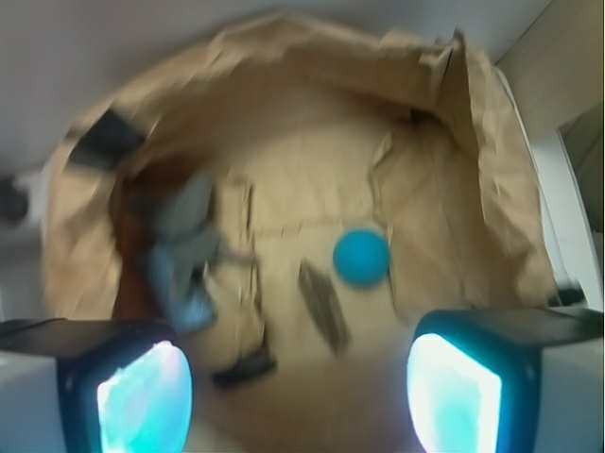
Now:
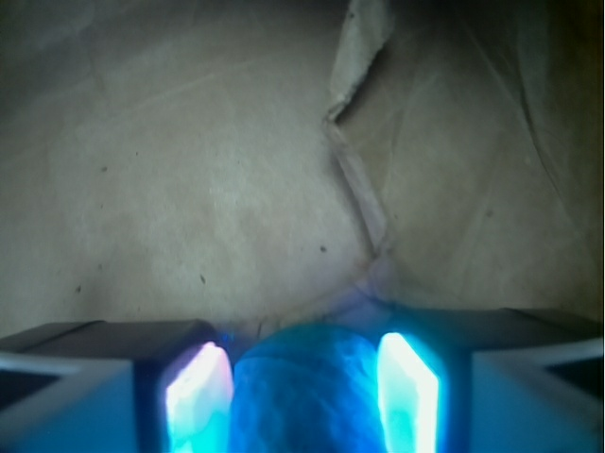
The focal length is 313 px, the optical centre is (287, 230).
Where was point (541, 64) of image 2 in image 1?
[442, 159]
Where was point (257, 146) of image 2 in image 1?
[347, 168]
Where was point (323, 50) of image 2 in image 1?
[374, 140]
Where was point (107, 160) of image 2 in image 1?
[300, 163]
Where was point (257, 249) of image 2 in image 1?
[341, 199]
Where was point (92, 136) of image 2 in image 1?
[297, 154]
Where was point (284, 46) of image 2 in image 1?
[361, 137]
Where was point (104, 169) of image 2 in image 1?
[299, 166]
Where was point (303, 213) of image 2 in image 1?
[357, 191]
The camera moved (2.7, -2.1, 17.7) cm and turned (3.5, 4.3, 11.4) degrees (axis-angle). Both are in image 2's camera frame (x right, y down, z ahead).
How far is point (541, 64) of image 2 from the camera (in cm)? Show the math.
In image 1: (442, 159)
Lens distortion: too large to triangulate
Depth ≈ 6.9 cm
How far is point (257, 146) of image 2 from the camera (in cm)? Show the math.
In image 1: (347, 168)
Lens distortion: small
Corrected for the turn = (347, 168) rotated by (-3.5, -4.3, -11.4) degrees = (311, 180)
Shift in x = 311 - 257 = 54 px
Pixels from centre = 311 - 287 = 24 px
Depth = (focal length × move right - pixels from centre × move ahead) / shift = (313 × 2.7 - 24 × 17.7) / 54 = (845.1 - 424.8) / 54 = 420.3 / 54 = 7.8 cm
